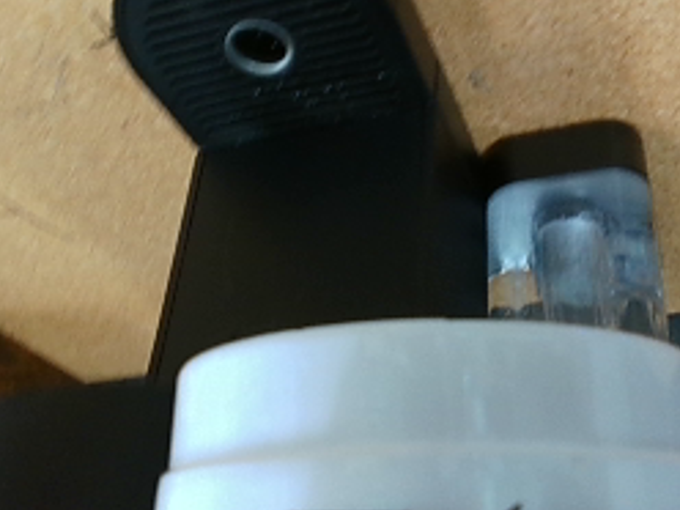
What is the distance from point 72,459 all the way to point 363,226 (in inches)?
6.65

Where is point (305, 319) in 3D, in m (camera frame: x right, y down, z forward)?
(-0.013, 0.025, 0.327)

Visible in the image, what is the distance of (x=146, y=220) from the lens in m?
0.52

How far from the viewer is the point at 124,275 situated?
57.6 cm

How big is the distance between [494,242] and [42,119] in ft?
0.79

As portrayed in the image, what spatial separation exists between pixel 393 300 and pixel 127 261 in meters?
0.29

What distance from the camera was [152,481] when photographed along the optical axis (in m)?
0.19

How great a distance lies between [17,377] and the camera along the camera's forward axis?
2.222 ft

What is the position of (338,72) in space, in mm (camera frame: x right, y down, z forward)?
(-1, -76, 349)

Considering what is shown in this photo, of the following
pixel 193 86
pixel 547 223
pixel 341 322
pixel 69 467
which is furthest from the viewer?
pixel 547 223

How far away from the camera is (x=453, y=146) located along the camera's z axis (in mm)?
379

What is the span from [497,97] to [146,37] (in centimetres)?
16.3

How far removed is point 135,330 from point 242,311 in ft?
1.09

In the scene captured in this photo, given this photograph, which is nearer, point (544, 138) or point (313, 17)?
point (313, 17)

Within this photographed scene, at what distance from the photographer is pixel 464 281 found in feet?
1.19

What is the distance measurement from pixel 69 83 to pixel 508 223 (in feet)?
0.74

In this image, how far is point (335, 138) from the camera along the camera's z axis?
37.1 centimetres

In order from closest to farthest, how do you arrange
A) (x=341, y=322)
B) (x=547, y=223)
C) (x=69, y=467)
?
(x=69, y=467) → (x=341, y=322) → (x=547, y=223)

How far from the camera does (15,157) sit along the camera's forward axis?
0.47m

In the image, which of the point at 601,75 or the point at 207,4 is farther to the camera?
the point at 601,75

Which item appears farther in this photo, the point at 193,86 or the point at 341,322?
the point at 193,86

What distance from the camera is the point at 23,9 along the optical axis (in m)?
0.38

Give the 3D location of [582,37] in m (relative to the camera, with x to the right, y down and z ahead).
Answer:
(0.105, -0.094, 0.359)
